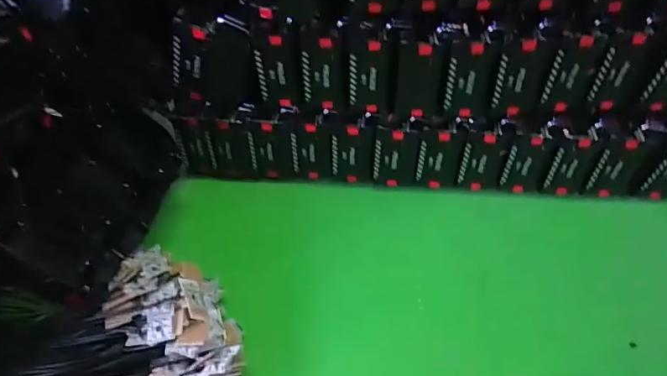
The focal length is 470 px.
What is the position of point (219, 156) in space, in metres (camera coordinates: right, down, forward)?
(-0.155, -0.043, 0.647)

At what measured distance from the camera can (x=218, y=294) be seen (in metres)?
0.501

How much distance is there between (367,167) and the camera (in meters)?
0.647

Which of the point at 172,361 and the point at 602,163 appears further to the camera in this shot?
the point at 602,163

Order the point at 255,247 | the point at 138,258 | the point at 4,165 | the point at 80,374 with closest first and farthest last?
1. the point at 80,374
2. the point at 4,165
3. the point at 138,258
4. the point at 255,247

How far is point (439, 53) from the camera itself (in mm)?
520

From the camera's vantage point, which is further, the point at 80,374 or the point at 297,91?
the point at 297,91

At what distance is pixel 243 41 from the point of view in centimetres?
55.7

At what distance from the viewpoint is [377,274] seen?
554 mm

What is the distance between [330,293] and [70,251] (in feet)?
0.975

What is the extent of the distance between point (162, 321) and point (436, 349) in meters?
0.267

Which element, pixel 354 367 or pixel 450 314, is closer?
pixel 354 367

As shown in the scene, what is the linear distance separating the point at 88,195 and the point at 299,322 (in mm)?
309

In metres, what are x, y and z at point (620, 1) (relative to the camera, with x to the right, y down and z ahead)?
(0.292, -0.190, 0.481)

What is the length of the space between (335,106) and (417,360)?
0.308m

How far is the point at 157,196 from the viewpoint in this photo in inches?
25.11

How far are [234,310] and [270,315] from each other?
3.9 cm

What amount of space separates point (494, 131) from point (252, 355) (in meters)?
0.387

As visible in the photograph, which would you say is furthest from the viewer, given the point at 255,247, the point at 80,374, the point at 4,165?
the point at 255,247

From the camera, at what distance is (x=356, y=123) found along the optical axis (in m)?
0.606

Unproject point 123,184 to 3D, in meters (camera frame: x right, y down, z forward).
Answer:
(-0.275, -0.005, 0.623)

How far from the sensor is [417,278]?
0.548m

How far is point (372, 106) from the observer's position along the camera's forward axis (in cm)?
58.1
